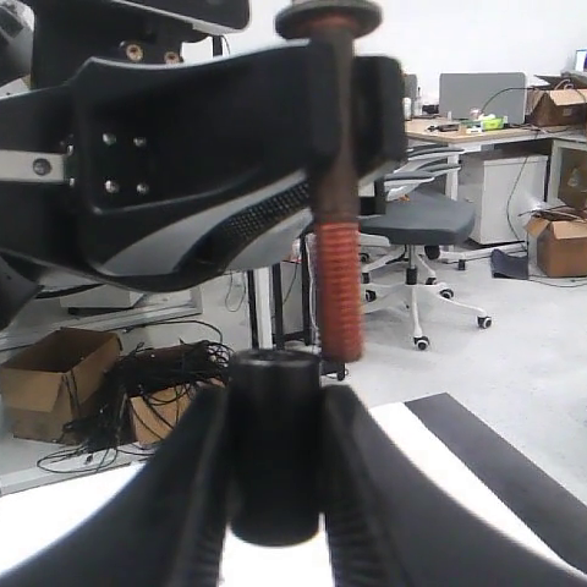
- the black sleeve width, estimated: 1.6 centimetres
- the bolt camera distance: 10.6 centimetres
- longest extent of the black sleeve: 3.4 centimetres
